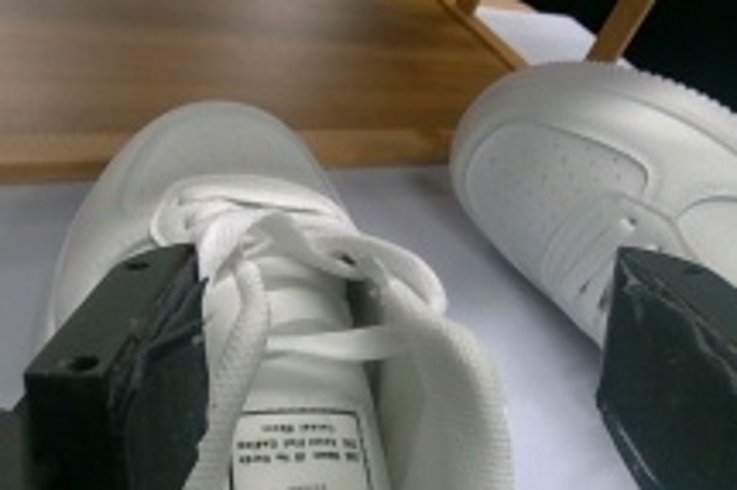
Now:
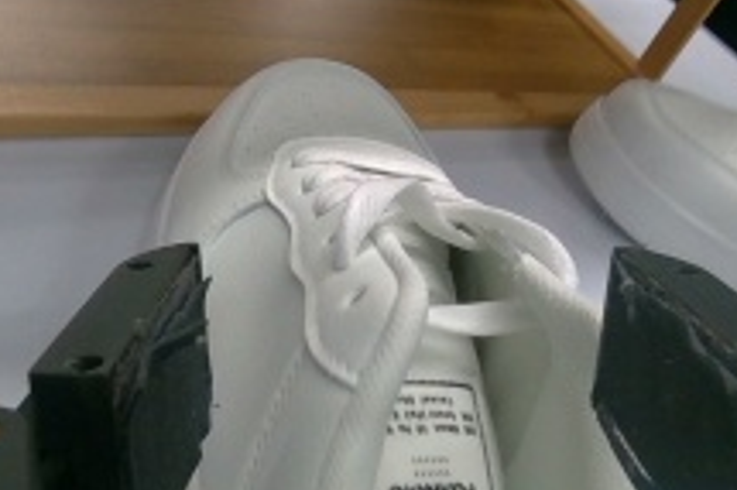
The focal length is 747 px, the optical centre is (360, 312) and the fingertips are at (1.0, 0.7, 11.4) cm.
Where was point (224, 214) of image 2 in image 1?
[111, 252]
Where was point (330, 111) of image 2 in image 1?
[229, 150]
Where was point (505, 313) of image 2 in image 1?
[379, 338]
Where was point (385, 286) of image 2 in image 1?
[229, 312]
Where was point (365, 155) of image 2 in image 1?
[253, 191]
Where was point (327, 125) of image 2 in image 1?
[223, 163]
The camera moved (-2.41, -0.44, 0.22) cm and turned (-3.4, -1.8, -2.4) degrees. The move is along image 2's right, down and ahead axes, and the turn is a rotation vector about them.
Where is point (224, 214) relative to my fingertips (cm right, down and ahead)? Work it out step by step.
Match in image 1: (111, 252)
Lens distortion: small
Corrected for the turn = (111, 252) rotated by (3.4, 1.8, 2.4) degrees = (139, 198)
Disparity in x = 139 - 224 = -85 px
Pixels from centre = 139 - 360 = -221 px
Depth = (focal length · move right - pixels from centre · move ahead) / disparity = (747 · (-2.41) - (-221) · 0.22) / (-85) = (-1800.27 - (-48.62)) / (-85) = -1751.65 / (-85) = 20.6 cm
Right of the camera = (x - centre x) · depth / focal length = (224 - 360) · 20.6 / 747 = -3.8 cm
Down from the camera = (y - centre y) · depth / focal length = (214 - 312) · 20.6 / 747 = -2.7 cm
Offset = (right, down, depth) - fingertips = (-3.8, -2.7, 20.6) - (1.0, 0.7, 11.4) = (-4.8, -3.4, 9.2) cm
Would closing now pinch that exact spot? no
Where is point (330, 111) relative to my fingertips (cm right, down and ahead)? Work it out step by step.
Match in image 1: (229, 150)
Lens distortion: small
Corrected for the turn = (229, 150) rotated by (3.4, 1.8, 2.4) degrees = (259, 99)
Disparity in x = 259 - 330 = -71 px
Pixels from centre = 259 - 360 = -101 px
Depth = (focal length · move right - pixels from centre · move ahead) / disparity = (747 · (-2.41) - (-101) · 0.22) / (-71) = (-1800.27 - (-22.22)) / (-71) = -1778.05 / (-71) = 25.0 cm
Right of the camera = (x - centre x) · depth / focal length = (330 - 360) · 25.0 / 747 = -1.0 cm
Down from the camera = (y - centre y) · depth / focal length = (111 - 312) · 25.0 / 747 = -6.7 cm
Offset = (right, down, depth) - fingertips = (-1.0, -6.7, 25.0) - (1.0, 0.7, 11.4) = (-2.0, -7.4, 13.6) cm
Would closing now pinch that exact spot? no
